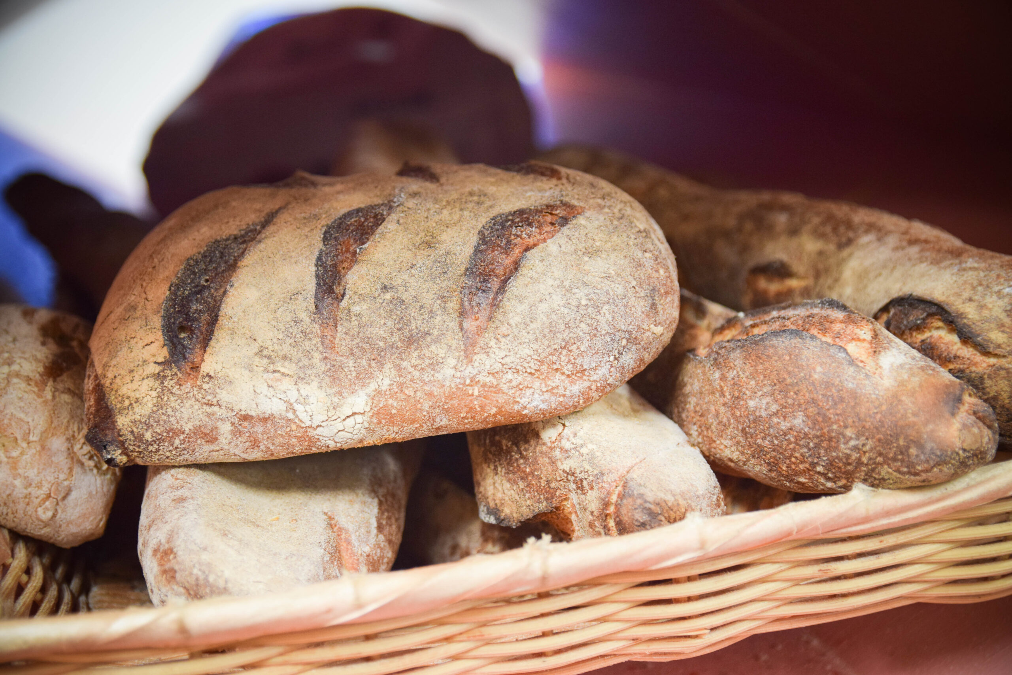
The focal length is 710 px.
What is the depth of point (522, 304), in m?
0.310
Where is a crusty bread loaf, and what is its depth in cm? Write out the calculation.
Location: (373, 313)
Endpoints: (94, 361), (673, 264)
Apparent size = sqrt((673 - 94)^2 + (361 - 264)^2) = 587 px
Real size ≈ 26.0 cm
Distance = focal length * real size / apparent size = 710 * 26.0 / 587 = 31.4 cm
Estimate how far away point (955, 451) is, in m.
0.283
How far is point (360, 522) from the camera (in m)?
0.339
